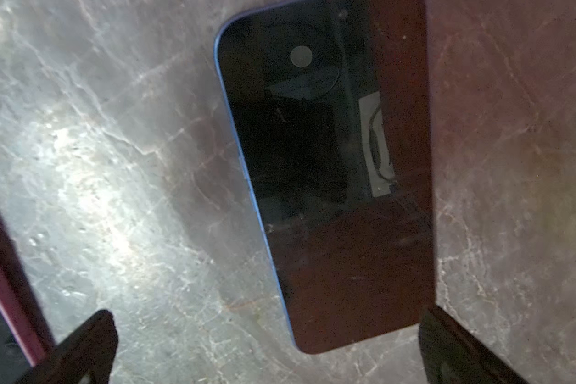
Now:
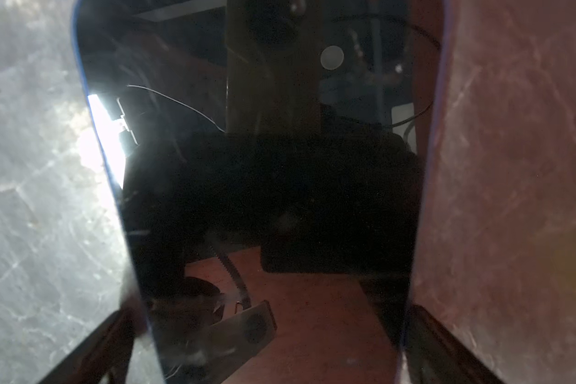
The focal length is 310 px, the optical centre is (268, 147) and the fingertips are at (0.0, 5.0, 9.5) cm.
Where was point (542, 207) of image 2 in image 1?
[498, 123]
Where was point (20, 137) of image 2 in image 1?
[162, 114]
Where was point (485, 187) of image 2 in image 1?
[462, 113]
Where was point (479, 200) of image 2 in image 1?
[459, 122]
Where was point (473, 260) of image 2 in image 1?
[460, 165]
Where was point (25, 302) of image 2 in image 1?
[154, 242]
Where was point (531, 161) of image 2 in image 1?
[487, 92]
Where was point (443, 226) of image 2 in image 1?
[439, 144]
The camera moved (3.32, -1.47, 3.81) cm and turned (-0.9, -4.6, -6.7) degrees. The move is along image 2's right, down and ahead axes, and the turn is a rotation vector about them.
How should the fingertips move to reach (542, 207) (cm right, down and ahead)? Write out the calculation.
In image 1: (498, 123)
Lens distortion: small, but non-square pixels can throw off triangulation
Depth by eye ~ 8.3 cm
Right of the camera = (x - centre x) * depth / focal length = (542 - 268) * 8.3 / 310 = 7.3 cm
Down from the camera = (y - centre y) * depth / focal length = (207 - 147) * 8.3 / 310 = 1.6 cm
Offset = (right, down, depth) - fingertips = (7.3, 1.6, 8.3) - (0.0, 5.0, 9.5) = (7.3, -3.4, -1.2) cm
Between the fingers? no
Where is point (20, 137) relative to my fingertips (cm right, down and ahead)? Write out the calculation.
In image 1: (162, 114)
Lens distortion: small
Corrected for the turn = (162, 114) rotated by (0.9, 4.6, 6.7) degrees = (194, 99)
Parallax in x = 194 - 20 = 174 px
Pixels from centre = 194 - 268 = -74 px
Depth = (focal length * move right - pixels from centre * move ahead) / parallax = (310 * 3.32 - (-74) * 3.81) / 174 = (1029.2 - (-281.94)) / 174 = 1311.14 / 174 = 7.5 cm
Right of the camera = (x - centre x) * depth / focal length = (20 - 268) * 7.5 / 310 = -6.0 cm
Down from the camera = (y - centre y) * depth / focal length = (137 - 147) * 7.5 / 310 = -0.2 cm
Offset = (right, down, depth) - fingertips = (-6.0, -0.2, 7.5) - (0.0, 5.0, 9.5) = (-6.0, -5.2, -2.0) cm
Between the fingers? no
